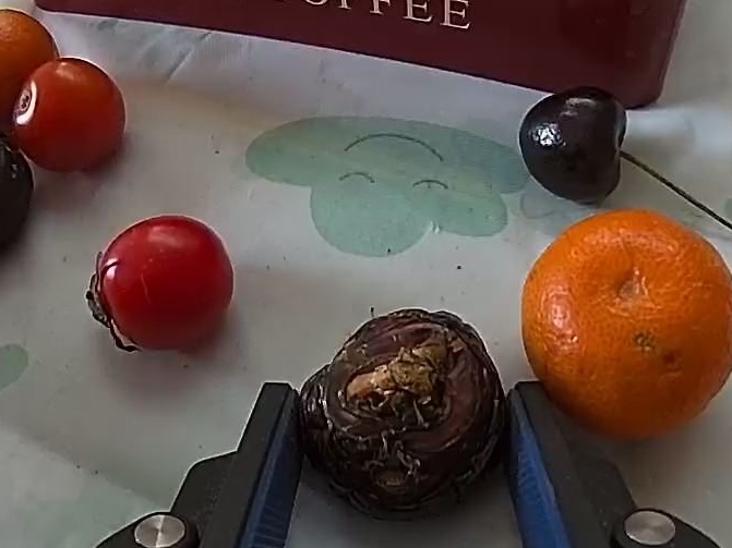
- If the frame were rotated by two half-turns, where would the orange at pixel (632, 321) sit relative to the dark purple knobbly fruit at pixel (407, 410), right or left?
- Right
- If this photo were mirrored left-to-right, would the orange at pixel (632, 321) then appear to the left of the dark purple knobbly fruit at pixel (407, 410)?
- Yes
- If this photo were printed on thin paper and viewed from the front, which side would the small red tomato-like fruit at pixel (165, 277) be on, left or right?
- Left
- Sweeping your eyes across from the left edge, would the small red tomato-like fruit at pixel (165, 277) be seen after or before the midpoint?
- Before
